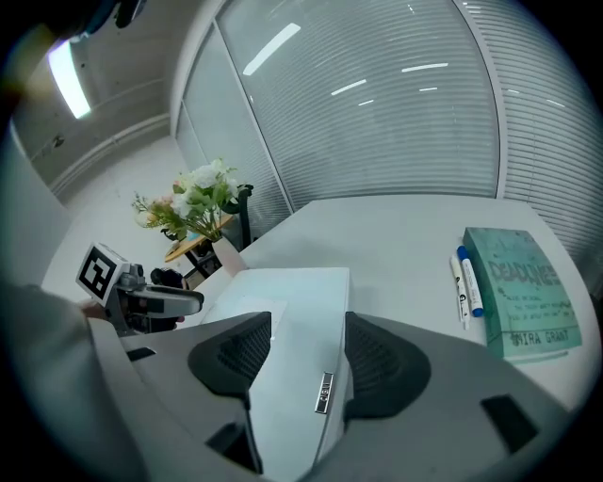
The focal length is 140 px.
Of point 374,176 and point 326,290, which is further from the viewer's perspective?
point 374,176

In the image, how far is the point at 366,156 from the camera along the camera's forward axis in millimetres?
533

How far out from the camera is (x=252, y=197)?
1.254 metres

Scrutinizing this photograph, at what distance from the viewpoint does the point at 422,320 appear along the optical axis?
0.506ft

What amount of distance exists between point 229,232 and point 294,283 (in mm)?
2399

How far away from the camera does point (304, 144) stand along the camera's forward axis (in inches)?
26.13

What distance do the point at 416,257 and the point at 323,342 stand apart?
0.256m

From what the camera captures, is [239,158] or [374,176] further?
[239,158]

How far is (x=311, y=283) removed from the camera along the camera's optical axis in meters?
0.209

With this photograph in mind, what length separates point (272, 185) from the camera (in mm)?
997

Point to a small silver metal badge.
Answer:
(324, 393)

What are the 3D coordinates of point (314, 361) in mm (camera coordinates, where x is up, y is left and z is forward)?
(-118, -12, 117)

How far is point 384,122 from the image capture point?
40.3cm

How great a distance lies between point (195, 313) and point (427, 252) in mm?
432

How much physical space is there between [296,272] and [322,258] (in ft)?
0.438

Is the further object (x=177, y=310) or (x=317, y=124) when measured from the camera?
(x=317, y=124)

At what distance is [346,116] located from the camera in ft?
1.535

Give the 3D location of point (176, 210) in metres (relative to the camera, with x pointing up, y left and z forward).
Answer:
(0.069, 0.261, 0.237)
